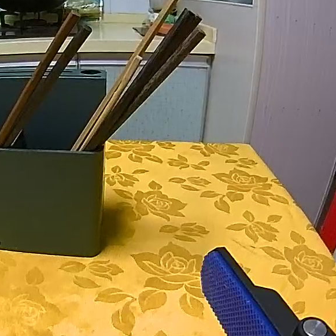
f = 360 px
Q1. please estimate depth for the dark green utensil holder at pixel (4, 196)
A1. 289 millimetres.

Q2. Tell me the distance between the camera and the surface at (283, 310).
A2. 82 millimetres.

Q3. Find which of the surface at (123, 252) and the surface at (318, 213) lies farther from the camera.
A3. The surface at (318, 213).

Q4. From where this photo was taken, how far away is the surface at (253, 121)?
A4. 825 millimetres.

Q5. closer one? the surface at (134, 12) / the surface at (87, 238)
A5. The surface at (87, 238).

